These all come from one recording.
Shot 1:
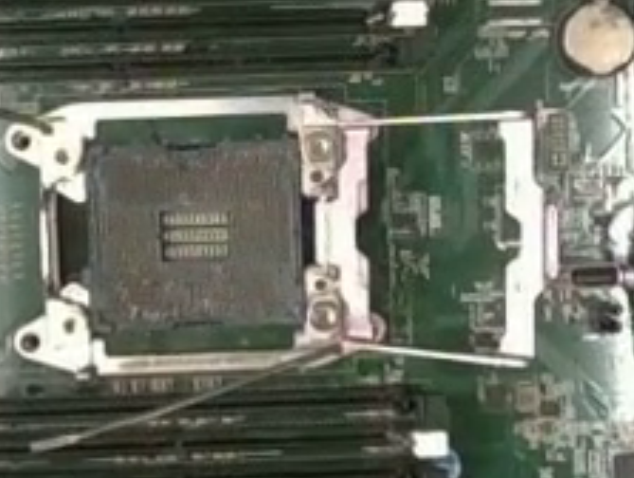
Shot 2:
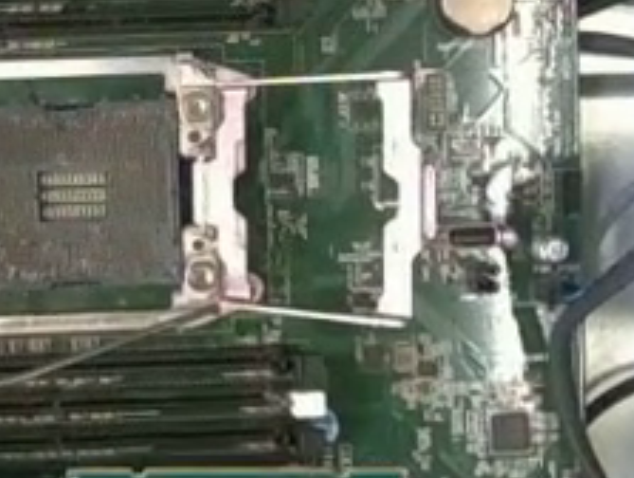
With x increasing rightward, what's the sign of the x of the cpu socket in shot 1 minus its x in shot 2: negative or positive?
positive
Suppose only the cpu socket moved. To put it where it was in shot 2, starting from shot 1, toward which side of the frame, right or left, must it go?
left
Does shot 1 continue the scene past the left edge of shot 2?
yes
